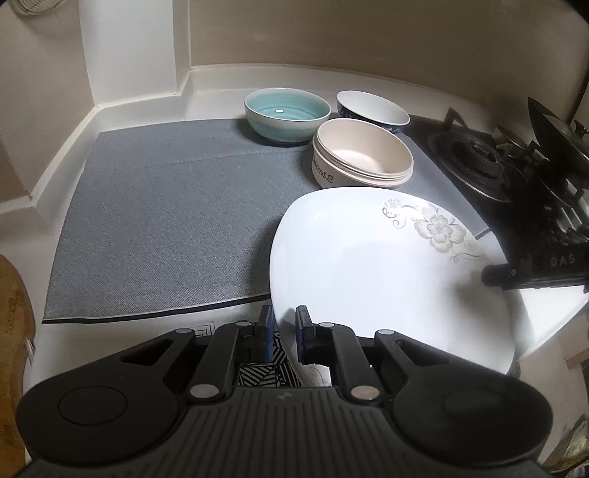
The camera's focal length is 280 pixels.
The camera sees the point at (321, 432) at a depth of two inches.
The 3D distance between the grey mat at (166, 221) and the plate at (390, 279) comes to nine inches.
The point at (367, 119) and the point at (416, 32) are fifteen inches apart.
From the lens, the grey mat at (166, 221) is about ten inches away.
From the lens, the plate at (390, 279) is about eight inches away.
The point at (416, 32) appears at a camera distance of seventeen inches.
